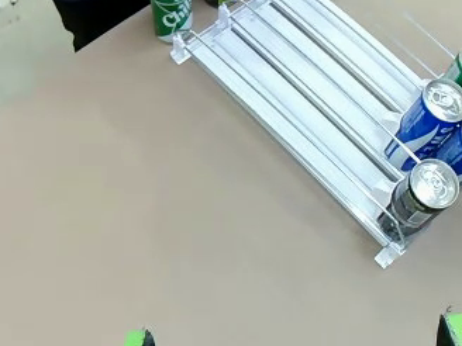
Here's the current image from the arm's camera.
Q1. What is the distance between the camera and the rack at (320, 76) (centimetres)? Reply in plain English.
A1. The photo places the rack at (320, 76) at a depth of 65.1cm.

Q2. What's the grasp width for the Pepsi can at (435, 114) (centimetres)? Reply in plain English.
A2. In reality, the Pepsi can at (435, 114) is 4.8cm wide.

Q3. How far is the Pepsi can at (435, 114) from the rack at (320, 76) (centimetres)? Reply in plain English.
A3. The estimated distance from the rack at (320, 76) to the Pepsi can at (435, 114) is 20.2cm.

